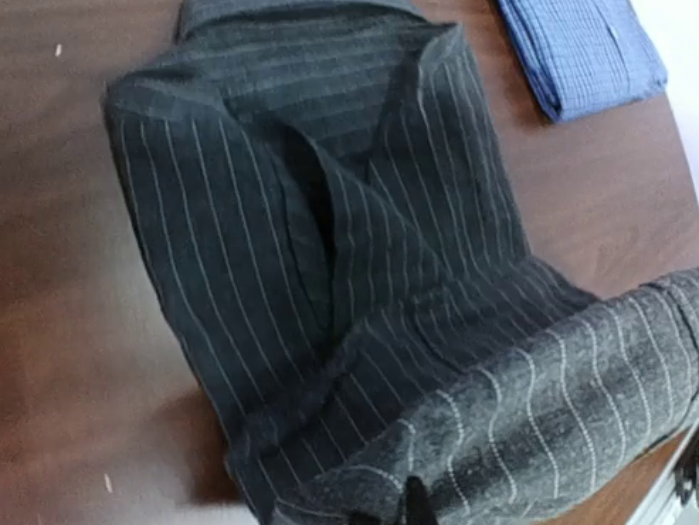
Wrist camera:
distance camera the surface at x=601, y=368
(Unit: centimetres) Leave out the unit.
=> 12.3
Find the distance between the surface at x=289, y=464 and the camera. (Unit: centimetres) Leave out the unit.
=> 18.5
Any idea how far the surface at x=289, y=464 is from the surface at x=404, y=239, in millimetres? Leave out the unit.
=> 127
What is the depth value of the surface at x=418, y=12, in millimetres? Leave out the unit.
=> 282
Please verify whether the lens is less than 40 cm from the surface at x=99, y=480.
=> Yes
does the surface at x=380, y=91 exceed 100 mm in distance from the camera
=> Yes
